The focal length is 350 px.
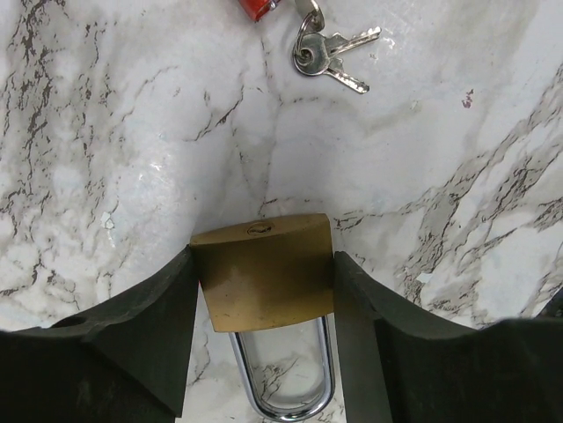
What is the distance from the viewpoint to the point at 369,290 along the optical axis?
96 mm

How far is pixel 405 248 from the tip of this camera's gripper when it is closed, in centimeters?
6.5

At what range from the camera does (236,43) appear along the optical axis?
124mm

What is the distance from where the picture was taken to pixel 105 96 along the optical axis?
126mm

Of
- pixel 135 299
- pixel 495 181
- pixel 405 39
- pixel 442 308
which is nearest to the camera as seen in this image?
pixel 135 299

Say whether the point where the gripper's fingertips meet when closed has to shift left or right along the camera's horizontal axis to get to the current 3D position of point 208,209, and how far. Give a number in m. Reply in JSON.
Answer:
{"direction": "left", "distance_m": 0.025}

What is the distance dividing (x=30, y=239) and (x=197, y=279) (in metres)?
0.075

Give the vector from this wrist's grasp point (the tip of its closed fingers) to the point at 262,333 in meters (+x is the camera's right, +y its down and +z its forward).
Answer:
(-0.004, 0.040, 0.022)

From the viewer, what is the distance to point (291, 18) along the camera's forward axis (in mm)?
122

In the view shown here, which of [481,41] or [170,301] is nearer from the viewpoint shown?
[170,301]

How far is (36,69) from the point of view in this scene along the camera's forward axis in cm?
12.1

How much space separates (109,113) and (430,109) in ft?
0.412

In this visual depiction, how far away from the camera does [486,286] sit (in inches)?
6.83

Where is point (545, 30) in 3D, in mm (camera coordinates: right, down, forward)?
(101, -72, 132)

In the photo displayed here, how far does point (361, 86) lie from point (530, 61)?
69 mm

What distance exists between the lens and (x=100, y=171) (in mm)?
135

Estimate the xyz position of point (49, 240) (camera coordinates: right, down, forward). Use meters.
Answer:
(-0.098, 0.010, 0.143)

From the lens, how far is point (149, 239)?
14.7 centimetres

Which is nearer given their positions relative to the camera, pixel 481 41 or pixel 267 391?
pixel 481 41

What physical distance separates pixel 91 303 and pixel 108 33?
11.3cm

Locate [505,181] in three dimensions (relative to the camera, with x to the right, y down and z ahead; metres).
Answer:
(0.100, -0.016, 0.153)

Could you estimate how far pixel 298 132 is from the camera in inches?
5.41

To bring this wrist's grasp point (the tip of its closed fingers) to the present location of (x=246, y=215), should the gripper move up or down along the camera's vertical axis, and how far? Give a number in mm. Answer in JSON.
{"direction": "up", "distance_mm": 19}

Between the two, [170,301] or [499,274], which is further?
[499,274]

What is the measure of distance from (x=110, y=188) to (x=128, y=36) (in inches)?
2.24

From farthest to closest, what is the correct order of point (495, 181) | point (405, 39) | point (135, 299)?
1. point (495, 181)
2. point (405, 39)
3. point (135, 299)

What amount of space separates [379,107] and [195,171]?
78mm
